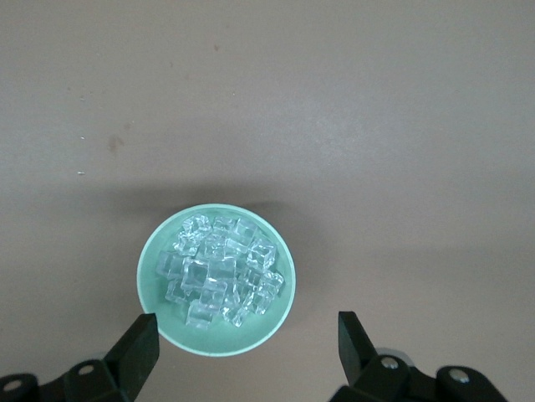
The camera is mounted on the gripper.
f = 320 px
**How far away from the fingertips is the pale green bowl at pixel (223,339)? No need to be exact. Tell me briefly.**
Roughly 16 cm.

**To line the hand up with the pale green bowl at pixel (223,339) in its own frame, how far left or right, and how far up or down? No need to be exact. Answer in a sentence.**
Shift 3 cm left and 8 cm down.

